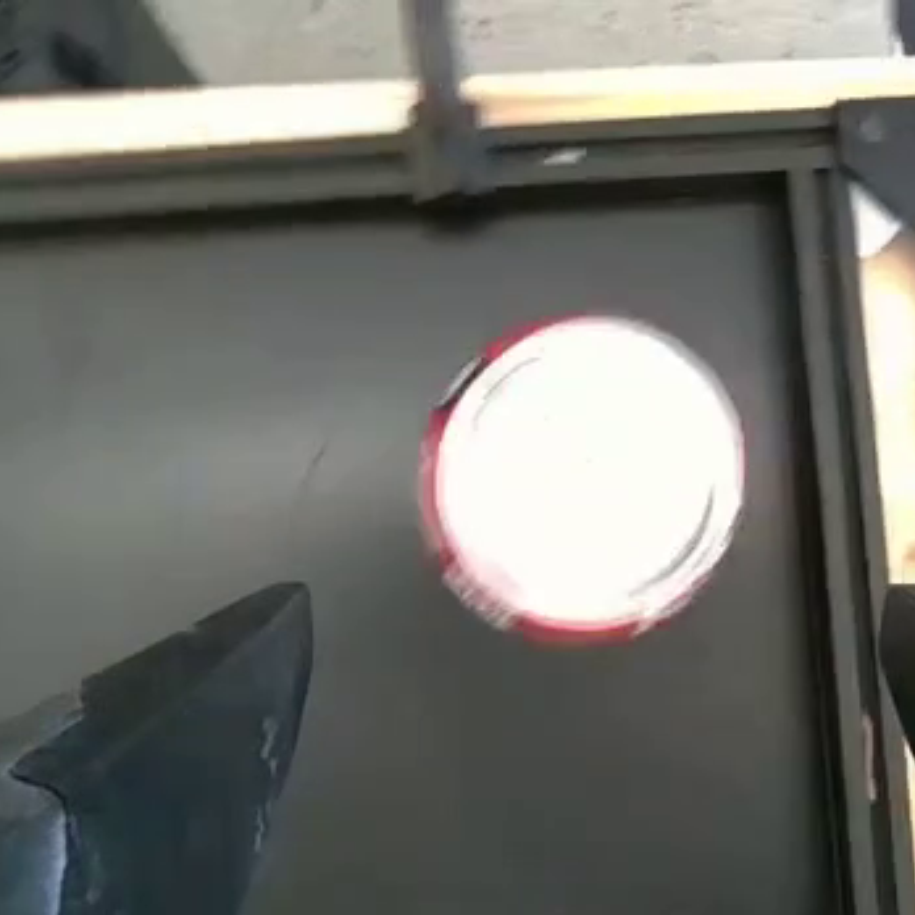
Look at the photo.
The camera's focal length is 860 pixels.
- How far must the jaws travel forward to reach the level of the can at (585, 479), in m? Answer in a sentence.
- In the gripper's forward direction, the gap from the tips to the can at (585, 479) measures 0.050 metres.
